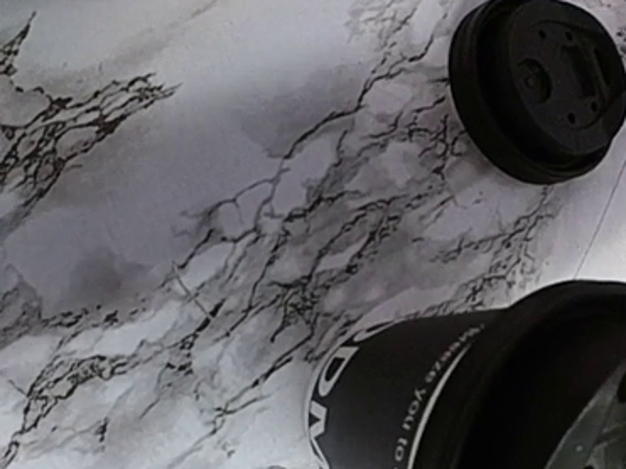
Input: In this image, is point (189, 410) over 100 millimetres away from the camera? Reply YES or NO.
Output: YES
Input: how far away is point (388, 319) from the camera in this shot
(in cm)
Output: around 20.9 centimetres
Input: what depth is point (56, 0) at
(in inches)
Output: around 6.9 inches
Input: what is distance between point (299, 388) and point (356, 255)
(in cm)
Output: around 5.2 centimetres
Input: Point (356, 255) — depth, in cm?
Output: around 20.7 centimetres
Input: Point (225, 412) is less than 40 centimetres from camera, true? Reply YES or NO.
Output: YES
